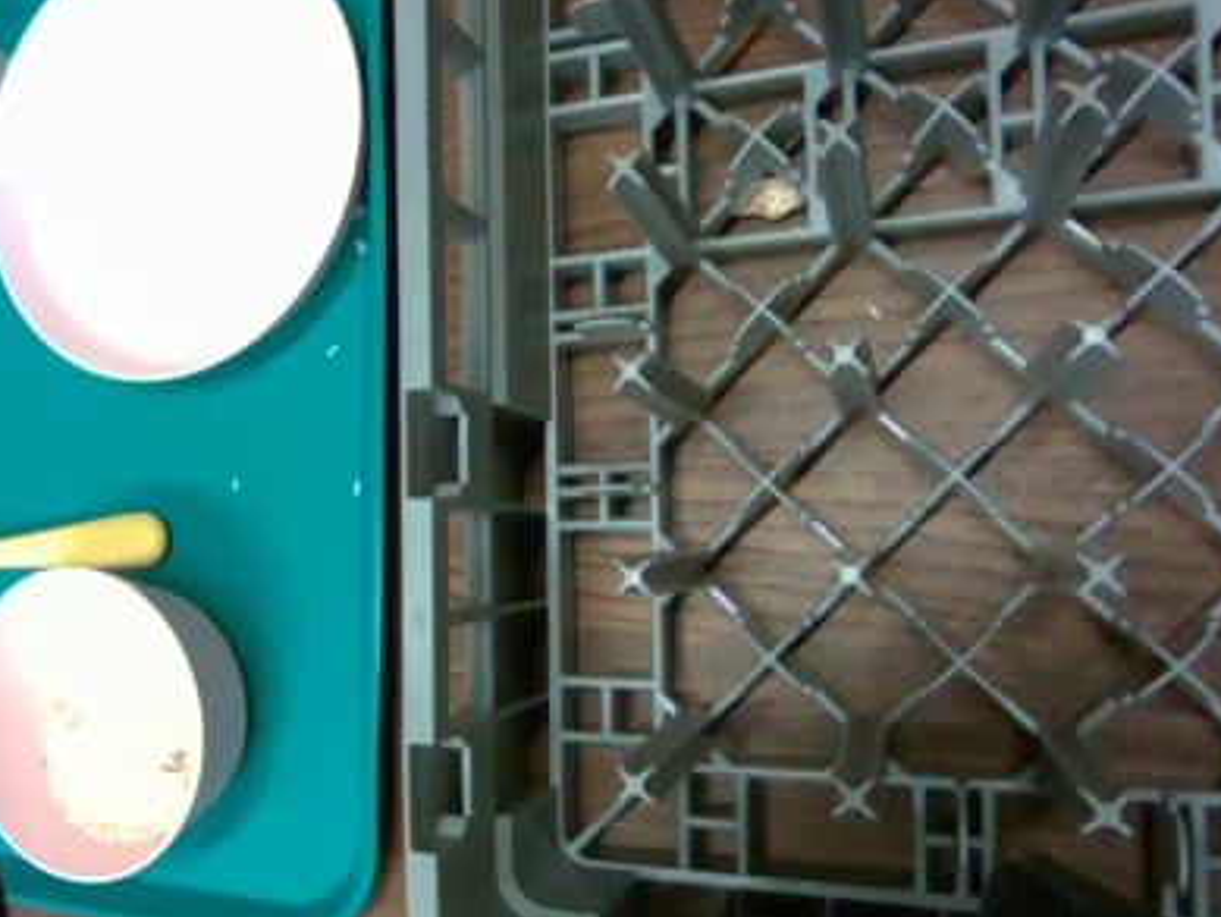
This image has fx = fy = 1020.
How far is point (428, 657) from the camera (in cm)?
26.9
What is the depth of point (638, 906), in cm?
33.3
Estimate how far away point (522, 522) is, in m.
0.337
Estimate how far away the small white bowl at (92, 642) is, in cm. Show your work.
Physical size: about 12.0 cm
Edges: (51, 875), (141, 587)
Size in the image = sqrt((141 - 51)^2 + (875 - 587)^2) = 302 px
Distance from the camera = focal length * physical size / size in the image = 1020 * 12.0 / 302 = 40.5 cm
